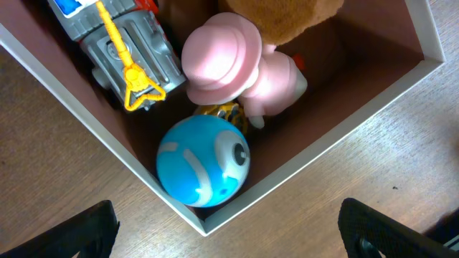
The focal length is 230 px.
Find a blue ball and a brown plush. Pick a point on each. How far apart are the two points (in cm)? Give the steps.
Blue ball: pixel (203, 160), depth ≈ 13.1 cm
Brown plush: pixel (282, 17), depth ≈ 14.7 cm
Gap across the image ≈ 10.1 cm
Depth gap = 14.7 − 13.1 = 1.6 cm
Distance = √(gap across the image² + depth gap²) = √(10.1² + 1.6²) = 10.2 cm
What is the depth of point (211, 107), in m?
0.176
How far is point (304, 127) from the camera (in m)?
0.187
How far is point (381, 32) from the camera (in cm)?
16.8
